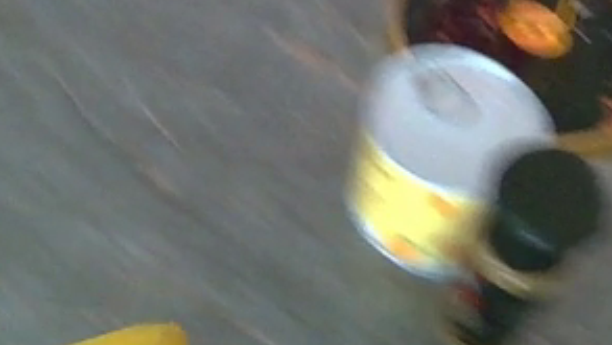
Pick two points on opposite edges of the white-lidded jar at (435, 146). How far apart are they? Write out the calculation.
Actual size: about 9.5 cm
Edges: (369, 241), (494, 63)
Apparent size = sqrt((494 - 369)^2 + (241 - 63)^2) = 218 px
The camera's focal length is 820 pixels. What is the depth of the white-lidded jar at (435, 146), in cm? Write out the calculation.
Distance from the camera = focal length * actual size / apparent size = 820 * 9.5 / 218 = 35.7 cm
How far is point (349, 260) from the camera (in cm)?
35.5
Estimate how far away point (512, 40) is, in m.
0.431
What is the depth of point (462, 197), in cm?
31.5
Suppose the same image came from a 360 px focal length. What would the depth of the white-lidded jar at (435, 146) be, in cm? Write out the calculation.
Distance from the camera = focal length * actual size / apparent size = 360 * 9.5 / 218 = 15.7 cm
